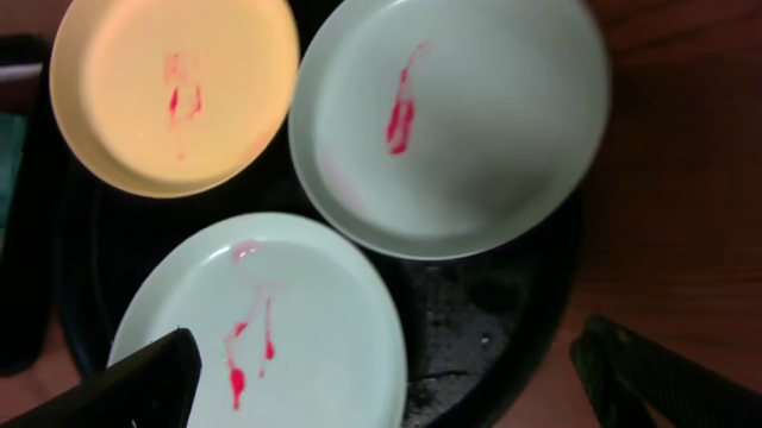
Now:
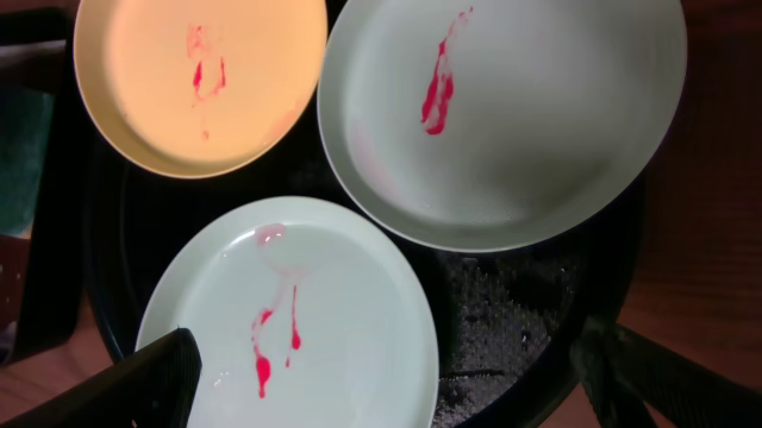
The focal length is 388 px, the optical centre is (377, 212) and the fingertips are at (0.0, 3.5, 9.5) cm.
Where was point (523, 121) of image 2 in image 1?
[478, 141]
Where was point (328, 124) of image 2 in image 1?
[299, 145]
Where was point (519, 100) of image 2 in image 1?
[474, 122]
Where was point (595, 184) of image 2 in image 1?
[542, 195]
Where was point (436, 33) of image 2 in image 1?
[398, 63]
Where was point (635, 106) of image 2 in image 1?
[571, 124]
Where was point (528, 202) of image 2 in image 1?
[484, 213]
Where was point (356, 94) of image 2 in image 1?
[326, 118]
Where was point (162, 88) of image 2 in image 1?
[138, 112]
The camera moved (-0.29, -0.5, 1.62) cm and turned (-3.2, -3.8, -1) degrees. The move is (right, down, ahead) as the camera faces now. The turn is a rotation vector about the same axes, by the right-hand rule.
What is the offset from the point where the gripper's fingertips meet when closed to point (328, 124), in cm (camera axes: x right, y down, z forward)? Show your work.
Same point in image 1: (299, 145)
Lens distortion: small
With the camera's turn undone = (299, 145) rotated by (3.2, 3.8, 1) degrees = (326, 122)
Disparity in x = 326 − 328 = -2 px, too small to triangulate
Depth ≈ 22.9 cm
Right of the camera = (x − centre x) × depth / focal length = (328 − 377) × 22.9 / 388 = -2.9 cm
Down from the camera = (y − centre y) × depth / focal length = (124 − 212) × 22.9 / 388 = -5.2 cm
Offset = (right, down, depth) − fingertips = (-2.9, -5.2, 22.9) − (0.0, 3.5, 9.5) = (-2.9, -8.7, 13.4) cm
Between the fingers? no
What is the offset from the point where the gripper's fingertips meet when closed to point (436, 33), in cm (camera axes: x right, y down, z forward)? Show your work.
Same point in image 1: (398, 63)
Lens distortion: small
With the camera's turn undone = (398, 63) rotated by (3.2, 3.8, 1) degrees = (428, 37)
Disparity in x = 428 − 436 = -8 px, too small to triangulate
Depth ≈ 22.2 cm
Right of the camera = (x − centre x) × depth / focal length = (436 − 377) × 22.2 / 388 = 3.4 cm
Down from the camera = (y − centre y) × depth / focal length = (33 − 212) × 22.2 / 388 = -10.2 cm
Offset = (right, down, depth) − fingertips = (3.4, -10.2, 22.2) − (0.0, 3.5, 9.5) = (3.4, -13.7, 12.7) cm
Between the fingers? no
